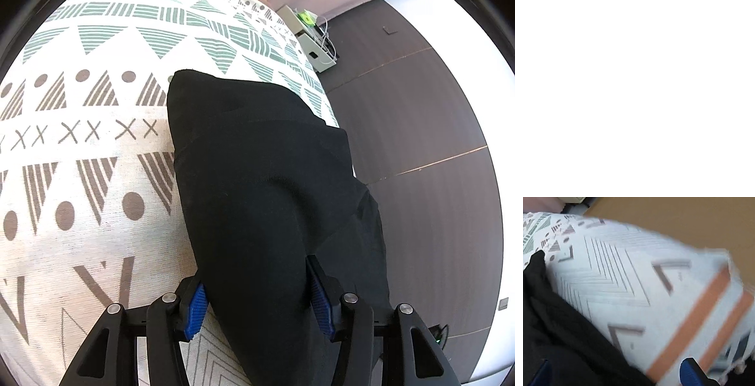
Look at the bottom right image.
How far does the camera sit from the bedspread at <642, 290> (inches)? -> That's 7.8 inches.
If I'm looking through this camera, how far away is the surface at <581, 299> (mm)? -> About 238 millimetres.
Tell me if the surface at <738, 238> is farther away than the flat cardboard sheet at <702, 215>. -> No.
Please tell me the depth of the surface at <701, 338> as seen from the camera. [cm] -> Somewhere near 16.0 centimetres.
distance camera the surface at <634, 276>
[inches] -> I'd say 8.3 inches.
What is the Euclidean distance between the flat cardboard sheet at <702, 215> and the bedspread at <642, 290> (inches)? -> Best guess: 28.0 inches.
